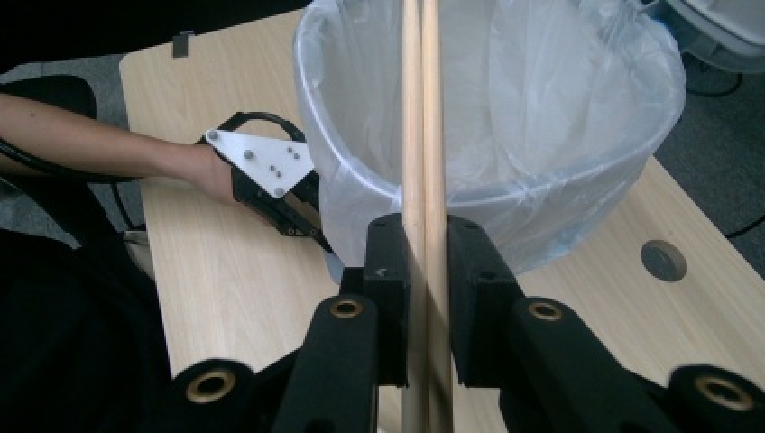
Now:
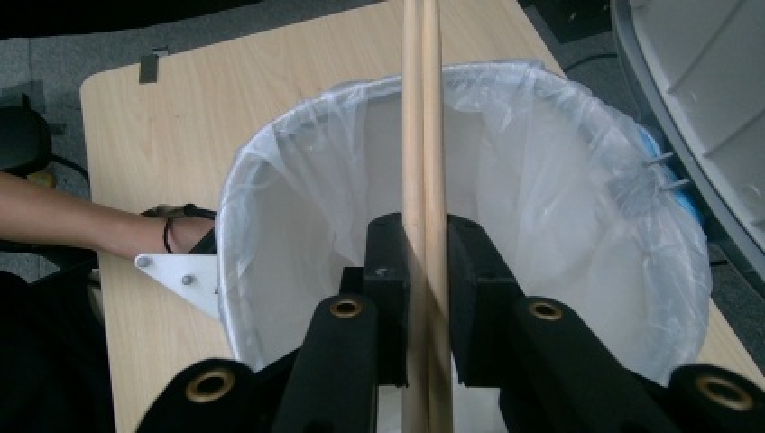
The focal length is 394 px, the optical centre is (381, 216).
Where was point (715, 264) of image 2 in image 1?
hidden
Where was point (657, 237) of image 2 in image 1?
[639, 48]
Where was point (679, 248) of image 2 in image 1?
[657, 53]
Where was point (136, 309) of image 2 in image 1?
[179, 240]
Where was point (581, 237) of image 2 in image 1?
[580, 83]
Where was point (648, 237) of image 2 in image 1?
[633, 54]
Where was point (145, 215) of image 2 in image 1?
[194, 144]
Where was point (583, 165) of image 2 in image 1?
[576, 23]
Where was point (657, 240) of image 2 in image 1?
[639, 50]
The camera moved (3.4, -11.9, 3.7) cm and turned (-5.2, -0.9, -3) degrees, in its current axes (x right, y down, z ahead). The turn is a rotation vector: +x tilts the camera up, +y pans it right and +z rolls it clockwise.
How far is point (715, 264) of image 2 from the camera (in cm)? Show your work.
In image 1: hidden, so can't triangulate
Depth ≈ 113.9 cm
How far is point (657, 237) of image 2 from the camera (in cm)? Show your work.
In image 1: (639, 48)
Lens distortion: small
With the camera's turn undone = (639, 48) rotated by (5.2, 0.9, 3) degrees = (669, 17)
Disparity in y = 17 - 237 = -220 px
Pixels from centre = 17 - 216 = -199 px
Depth = (focal length · move down - pixels from centre · move ahead) / disparity = (394 · (-11.9) - (-199) · 3.7) / (-220) = (-4688.6 - (-736.3)) / (-220) = -3952.3 / (-220) = 18.0 cm
